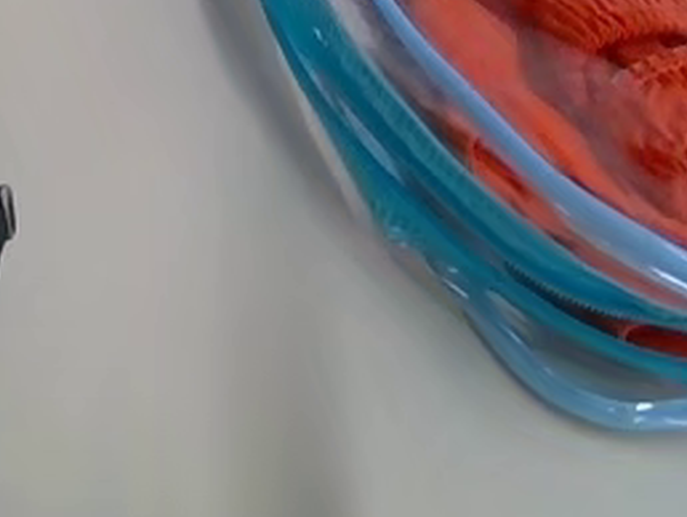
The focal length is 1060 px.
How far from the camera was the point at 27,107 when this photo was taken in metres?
0.221

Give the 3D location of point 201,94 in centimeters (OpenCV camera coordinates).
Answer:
(-3.2, -3.7, 23.2)

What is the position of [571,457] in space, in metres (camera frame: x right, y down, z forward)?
(0.040, 0.034, 0.193)

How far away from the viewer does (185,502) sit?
6.90 inches

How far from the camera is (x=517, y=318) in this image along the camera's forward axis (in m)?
0.209

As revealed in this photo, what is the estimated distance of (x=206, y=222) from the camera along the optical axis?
0.211 metres

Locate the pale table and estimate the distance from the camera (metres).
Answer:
(110, 457), 0.178 metres

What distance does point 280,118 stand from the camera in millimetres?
232

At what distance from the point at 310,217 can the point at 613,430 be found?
0.231 feet

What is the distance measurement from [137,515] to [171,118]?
90 mm

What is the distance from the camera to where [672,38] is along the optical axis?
0.221 meters

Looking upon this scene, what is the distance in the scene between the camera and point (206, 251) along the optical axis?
0.206 metres

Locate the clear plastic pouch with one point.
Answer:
[496,265]

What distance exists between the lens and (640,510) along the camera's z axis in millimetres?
189

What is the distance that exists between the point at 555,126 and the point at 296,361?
69 millimetres

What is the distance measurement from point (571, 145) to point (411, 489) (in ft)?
0.240
